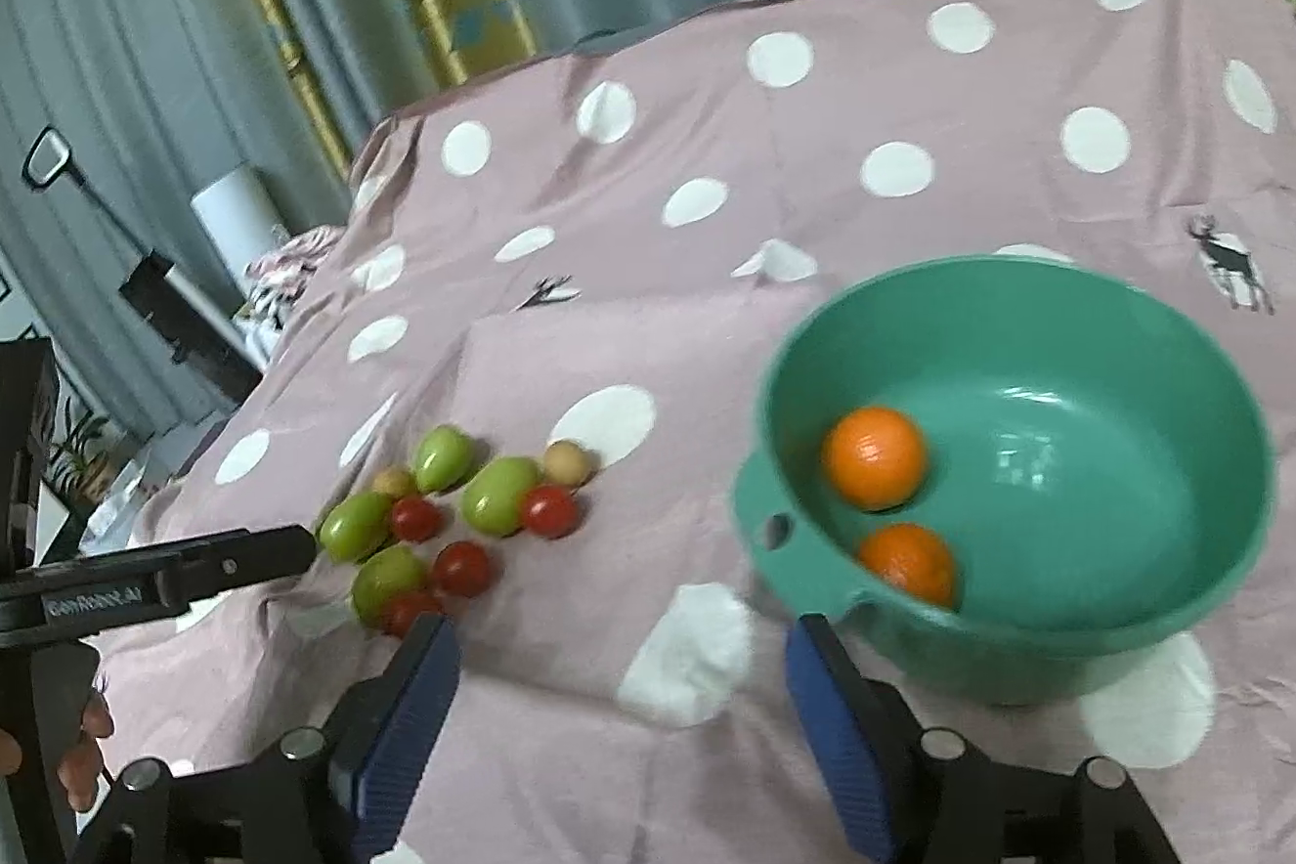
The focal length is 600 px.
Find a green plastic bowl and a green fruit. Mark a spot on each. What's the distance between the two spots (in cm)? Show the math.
Green plastic bowl: at (1095, 492), depth ~ 21.2 cm
Green fruit: at (492, 500), depth ~ 30.6 cm
Gap in the image plane ~ 28.3 cm
Depth gap = 30.6 - 21.2 = 9.4 cm
Distance = sqrt(gap in the image plane**2 + depth gap**2) = sqrt(28.3**2 + 9.4**2) = 29.8 cm
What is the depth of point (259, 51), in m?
0.90
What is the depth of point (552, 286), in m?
0.53
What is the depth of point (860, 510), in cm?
24.8
